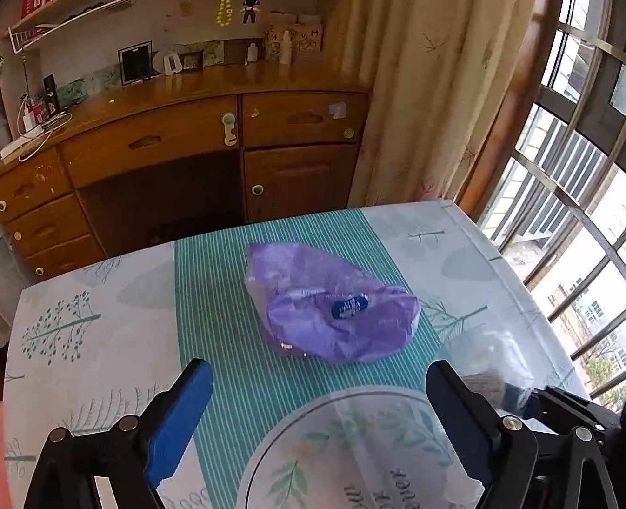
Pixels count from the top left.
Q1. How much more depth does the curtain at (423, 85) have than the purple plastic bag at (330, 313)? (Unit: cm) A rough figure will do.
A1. 31 centimetres

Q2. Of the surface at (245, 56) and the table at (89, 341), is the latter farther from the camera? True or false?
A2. false

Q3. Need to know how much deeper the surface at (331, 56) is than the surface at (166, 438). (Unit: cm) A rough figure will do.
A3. 80 centimetres

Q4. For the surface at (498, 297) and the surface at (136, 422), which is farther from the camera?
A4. the surface at (498, 297)

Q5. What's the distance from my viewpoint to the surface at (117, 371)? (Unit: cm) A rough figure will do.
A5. 19 centimetres

